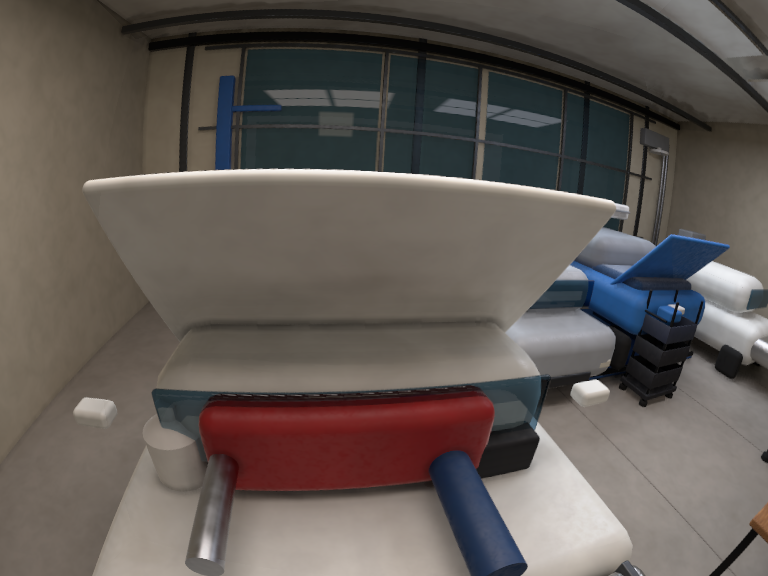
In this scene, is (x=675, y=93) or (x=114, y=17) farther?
(x=675, y=93)

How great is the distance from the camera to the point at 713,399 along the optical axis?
3052 millimetres

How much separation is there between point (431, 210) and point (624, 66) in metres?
5.550

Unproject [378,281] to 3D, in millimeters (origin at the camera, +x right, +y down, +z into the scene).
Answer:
(-23, -27, 1507)

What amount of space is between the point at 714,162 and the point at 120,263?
1070.8 cm

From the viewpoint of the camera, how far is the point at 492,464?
1454 millimetres

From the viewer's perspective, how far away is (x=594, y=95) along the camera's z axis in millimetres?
5401

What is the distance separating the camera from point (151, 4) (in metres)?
2.844

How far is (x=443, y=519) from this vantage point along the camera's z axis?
125.7 cm

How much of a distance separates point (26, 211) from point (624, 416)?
19.650ft

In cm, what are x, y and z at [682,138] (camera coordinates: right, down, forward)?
(669.6, -335.4, 584.8)

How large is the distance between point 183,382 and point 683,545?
3156mm

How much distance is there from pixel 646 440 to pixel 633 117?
621.2cm

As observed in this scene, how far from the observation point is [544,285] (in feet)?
5.540

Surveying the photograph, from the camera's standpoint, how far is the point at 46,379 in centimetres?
240.0

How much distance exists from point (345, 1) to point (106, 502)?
17.789ft

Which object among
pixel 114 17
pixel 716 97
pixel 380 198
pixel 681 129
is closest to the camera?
pixel 380 198

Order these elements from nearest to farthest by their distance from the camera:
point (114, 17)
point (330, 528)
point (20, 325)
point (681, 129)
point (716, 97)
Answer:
1. point (330, 528)
2. point (20, 325)
3. point (114, 17)
4. point (716, 97)
5. point (681, 129)

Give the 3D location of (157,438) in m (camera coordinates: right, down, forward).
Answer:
(-0.892, 0.593, 1.174)

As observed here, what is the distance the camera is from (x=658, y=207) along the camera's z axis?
6.299 m

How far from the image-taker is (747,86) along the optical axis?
2.558 m

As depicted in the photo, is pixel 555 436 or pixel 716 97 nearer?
pixel 555 436

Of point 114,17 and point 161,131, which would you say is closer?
point 114,17
